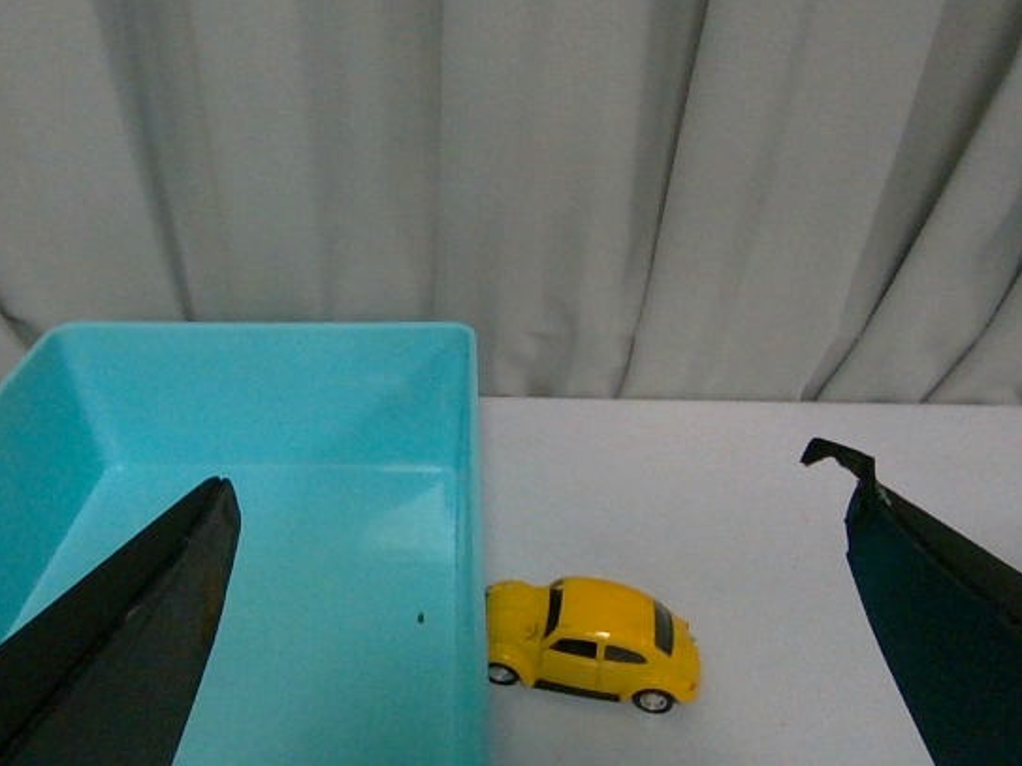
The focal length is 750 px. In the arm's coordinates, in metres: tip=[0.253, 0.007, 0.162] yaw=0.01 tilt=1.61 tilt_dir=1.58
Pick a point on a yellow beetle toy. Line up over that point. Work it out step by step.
Yellow beetle toy: at (591, 642)
Going straight down, the gripper lands: below the image
Error right in the image ≈ 0.055 m
Error up in the image ≈ 0.148 m
Image right, in the arm's axes = (cos(yaw), sin(yaw)) = (cos(0.01), sin(0.01)) = (1.000, 0.010)
Image up, in the arm's axes = (-sin(yaw), cos(yaw)) = (-0.010, 1.000)
Move = error right × image right + error up × image up = 0.055 × (1.000, 0.010) + 0.148 × (-0.010, 1.000) = (0.054, 0.149) m
Target = tip + move = (0.253, 0.007) + (0.054, 0.149) = (0.307, 0.156) m
Length of the move = √(0.054² + 0.149²) = 0.158 m
Already lined up (within 0.02 m)? 0.158 ≥ 0.02, so no
